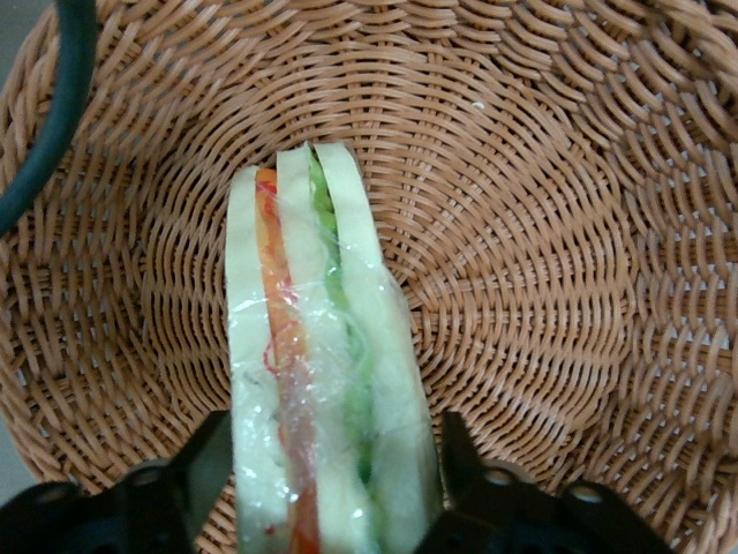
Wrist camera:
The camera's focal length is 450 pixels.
Q1. In this image, which is closer: the sandwich at [317, 380] or point [275, 38]?
A1. the sandwich at [317, 380]

Q2. closest to cam between point [590, 117] and point [197, 296]?
A2. point [590, 117]

Q3. Tell me the distance between the camera and point [67, 170].
A3. 6.5 inches

Q4. Tell me the distance between the camera and the basket at [520, 231].
A4. 7.0 inches

Q5. Give me the range from the camera to point [106, 113].
A5. 6.4 inches

Q6. Could you tell me how far apart point [67, 170] and the sandwich at [317, 380] really are?
A6. 5.1 inches

Q7. For this image, determine the depth of point [657, 442].
A7. 6.8 inches

